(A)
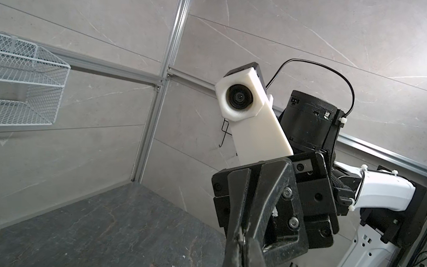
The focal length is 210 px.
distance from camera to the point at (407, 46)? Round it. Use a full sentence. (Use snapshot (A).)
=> Relative to the camera, the point at (407, 46) sits at a depth of 56 cm.
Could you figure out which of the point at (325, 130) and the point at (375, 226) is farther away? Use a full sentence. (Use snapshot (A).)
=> Comparing the point at (375, 226) and the point at (325, 130), the more distant object is the point at (375, 226).
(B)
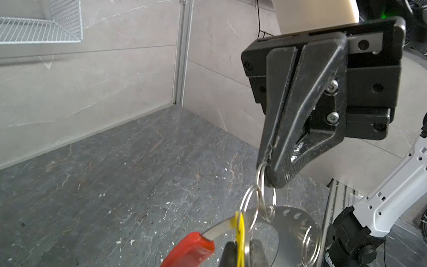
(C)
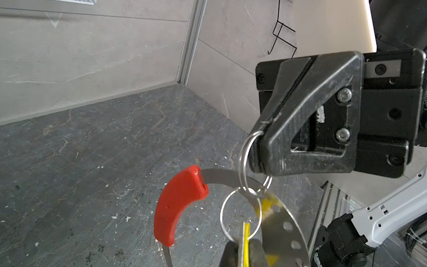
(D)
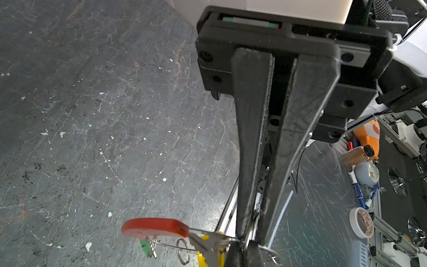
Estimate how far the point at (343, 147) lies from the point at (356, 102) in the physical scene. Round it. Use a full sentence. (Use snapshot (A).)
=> The straight-line distance between the point at (356, 102) and the point at (343, 147) is 14 cm.
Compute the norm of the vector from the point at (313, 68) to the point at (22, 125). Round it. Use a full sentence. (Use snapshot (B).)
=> distance from the point at (313, 68) to the point at (22, 125) is roughly 70 cm
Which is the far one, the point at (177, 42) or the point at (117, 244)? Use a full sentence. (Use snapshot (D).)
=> Comparing the point at (177, 42) with the point at (117, 244), the object at greater depth is the point at (177, 42).
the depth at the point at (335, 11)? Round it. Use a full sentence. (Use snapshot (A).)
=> The distance from the camera to the point at (335, 11) is 64 cm.
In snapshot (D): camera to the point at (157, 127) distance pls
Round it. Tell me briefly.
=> The camera depth at the point at (157, 127) is 53 cm.
